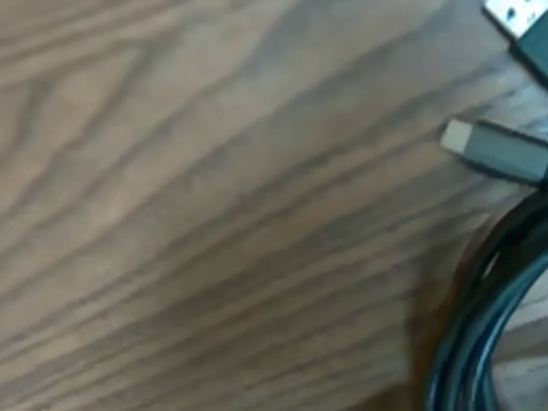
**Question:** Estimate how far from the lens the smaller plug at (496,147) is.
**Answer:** approx. 159 mm

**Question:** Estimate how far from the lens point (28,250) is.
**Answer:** approx. 210 mm

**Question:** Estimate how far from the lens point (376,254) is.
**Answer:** approx. 179 mm

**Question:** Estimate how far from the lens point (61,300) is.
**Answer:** approx. 209 mm

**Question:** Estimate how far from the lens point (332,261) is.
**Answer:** approx. 183 mm

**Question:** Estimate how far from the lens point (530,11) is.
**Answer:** approx. 155 mm

